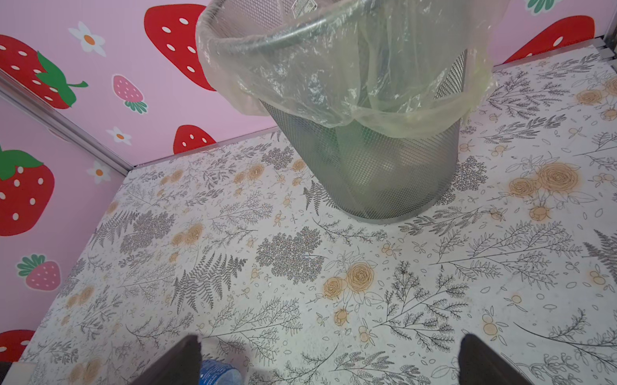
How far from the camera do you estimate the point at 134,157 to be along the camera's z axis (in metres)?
0.86

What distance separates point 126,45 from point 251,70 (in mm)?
544

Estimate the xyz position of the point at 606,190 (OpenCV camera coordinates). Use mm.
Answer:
(353, -2, 284)

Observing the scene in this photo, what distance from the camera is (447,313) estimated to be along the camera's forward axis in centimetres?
29.1

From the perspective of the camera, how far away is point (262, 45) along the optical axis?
0.18 metres

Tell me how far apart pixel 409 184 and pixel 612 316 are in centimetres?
22.6

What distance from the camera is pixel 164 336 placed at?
1.495 feet

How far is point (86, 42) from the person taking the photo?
1.954 feet

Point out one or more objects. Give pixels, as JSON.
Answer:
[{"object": "bin", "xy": [364, 166]}]

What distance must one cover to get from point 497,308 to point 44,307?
95.1 cm

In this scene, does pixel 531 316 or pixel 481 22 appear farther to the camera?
pixel 531 316

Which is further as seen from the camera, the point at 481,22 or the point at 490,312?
the point at 490,312

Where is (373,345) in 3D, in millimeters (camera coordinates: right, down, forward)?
(79, 173, 308)

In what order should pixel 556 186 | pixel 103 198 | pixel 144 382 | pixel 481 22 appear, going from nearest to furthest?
pixel 144 382 → pixel 481 22 → pixel 556 186 → pixel 103 198

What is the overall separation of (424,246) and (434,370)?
0.14 meters

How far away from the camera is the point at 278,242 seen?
458 millimetres

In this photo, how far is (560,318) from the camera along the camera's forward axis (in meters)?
0.24

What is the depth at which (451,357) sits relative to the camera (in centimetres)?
26.8
